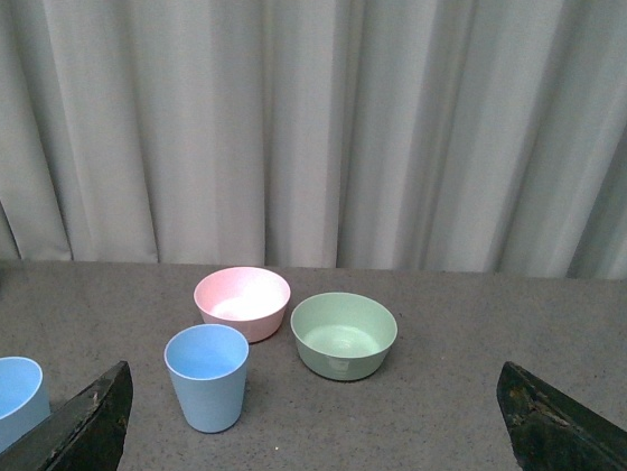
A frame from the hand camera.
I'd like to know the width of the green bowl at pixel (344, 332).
11.4cm

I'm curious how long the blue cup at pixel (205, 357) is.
10.1cm

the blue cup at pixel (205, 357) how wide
6.5cm

